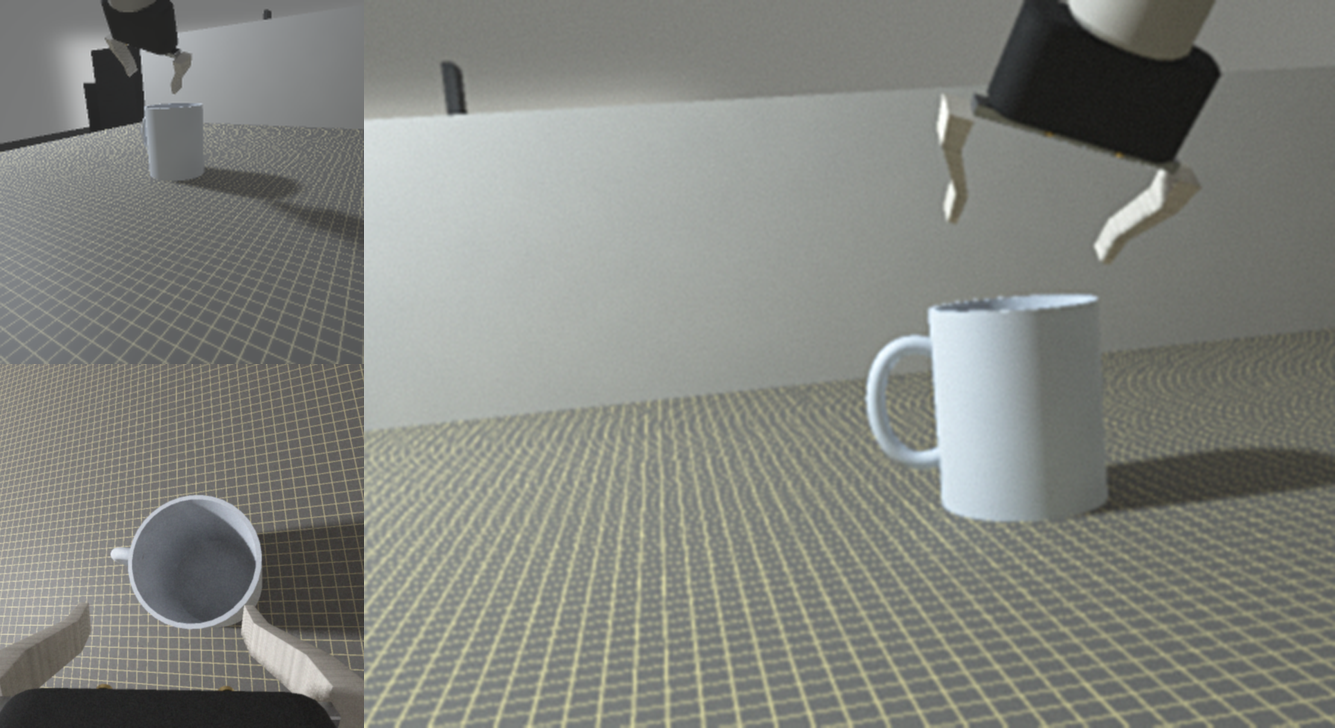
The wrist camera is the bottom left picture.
Give me the range from the camera to the mug at <195, 562>. Round it. Answer: The camera sees the mug at <195, 562> at a depth of 28 centimeters.
Under 55 centimeters from the camera, point <166, 372>? True or false? Answer: True.
Judging by depth only, is point <125, 537> nearer to the viewer than point <358, 468>? True or false? Answer: False.
What's the camera depth reading for point <278, 386>? Round it. Answer: The estimated depth of point <278, 386> from the camera is 32 centimeters.
Please tell me the depth of point <280, 475> as seen from the camera. Round it. Answer: In camera coordinates, point <280, 475> has a depth of 29 centimeters.
Say the depth of point <140, 644>. Round it. Answer: From where the picture was taken, point <140, 644> is about 28 centimeters away.
How far into the scene is point <91, 642>, counting from the camera? Round it. Answer: The distance from the camera to point <91, 642> is 30 centimeters.
